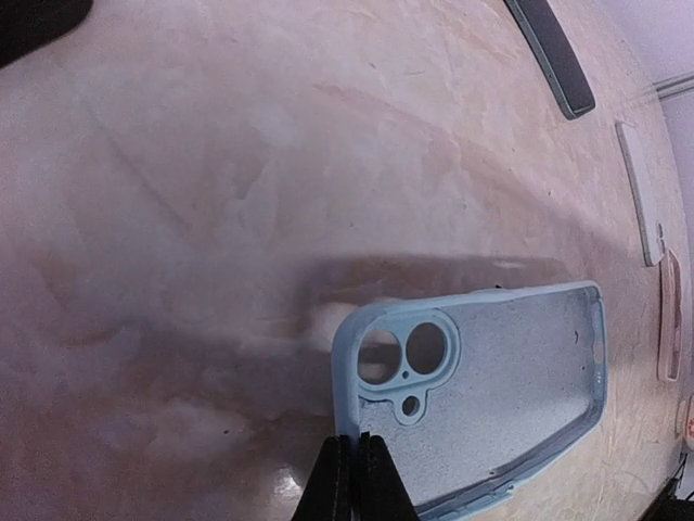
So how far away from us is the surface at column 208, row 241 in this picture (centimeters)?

around 10.0 centimeters

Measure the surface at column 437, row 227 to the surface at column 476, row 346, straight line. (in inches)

around 1.9 inches

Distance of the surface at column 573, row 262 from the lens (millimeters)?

around 202 millimeters

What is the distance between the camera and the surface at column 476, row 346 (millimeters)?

around 124 millimeters

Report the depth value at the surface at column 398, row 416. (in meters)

around 0.105 meters

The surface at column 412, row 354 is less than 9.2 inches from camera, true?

yes

